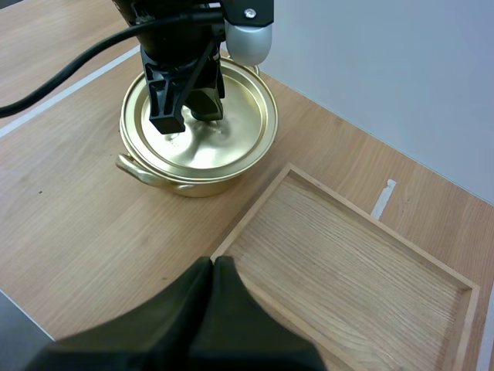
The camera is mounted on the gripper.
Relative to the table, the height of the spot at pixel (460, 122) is 8.6 cm.
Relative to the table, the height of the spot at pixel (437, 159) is 2.0 cm.
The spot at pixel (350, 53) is 9.8 cm above the table.
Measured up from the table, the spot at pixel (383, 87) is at 7.7 cm.
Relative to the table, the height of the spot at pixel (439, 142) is 4.7 cm.
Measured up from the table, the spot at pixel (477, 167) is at 4.3 cm.
